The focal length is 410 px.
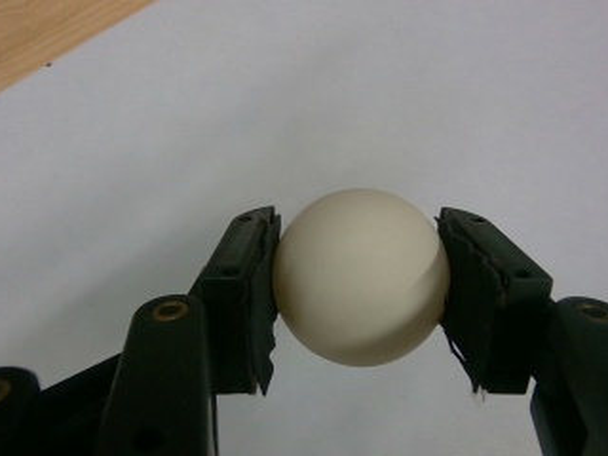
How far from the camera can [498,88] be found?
234 millimetres

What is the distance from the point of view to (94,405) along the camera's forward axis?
65 millimetres

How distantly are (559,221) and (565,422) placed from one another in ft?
0.60

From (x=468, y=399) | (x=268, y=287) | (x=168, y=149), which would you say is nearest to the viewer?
(x=268, y=287)

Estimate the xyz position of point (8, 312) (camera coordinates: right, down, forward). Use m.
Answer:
(-0.130, 0.037, 0.186)

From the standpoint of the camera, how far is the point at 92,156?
0.21m

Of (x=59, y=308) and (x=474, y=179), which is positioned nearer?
(x=59, y=308)

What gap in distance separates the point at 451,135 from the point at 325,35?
92 mm

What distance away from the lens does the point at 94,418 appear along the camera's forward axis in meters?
0.06

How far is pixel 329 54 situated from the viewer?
0.23 meters

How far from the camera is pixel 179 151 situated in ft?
0.69

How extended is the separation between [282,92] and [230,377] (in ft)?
0.58

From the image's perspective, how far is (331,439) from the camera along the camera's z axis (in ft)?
0.59

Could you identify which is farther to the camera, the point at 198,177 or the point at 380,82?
the point at 380,82

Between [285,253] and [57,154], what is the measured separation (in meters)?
0.17

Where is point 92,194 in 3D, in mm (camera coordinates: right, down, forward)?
(-102, -16, 202)

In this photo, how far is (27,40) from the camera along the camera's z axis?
247 mm

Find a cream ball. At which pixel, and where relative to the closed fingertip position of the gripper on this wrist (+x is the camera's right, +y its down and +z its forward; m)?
[358,276], offset (-0.003, 0.002, -0.029)
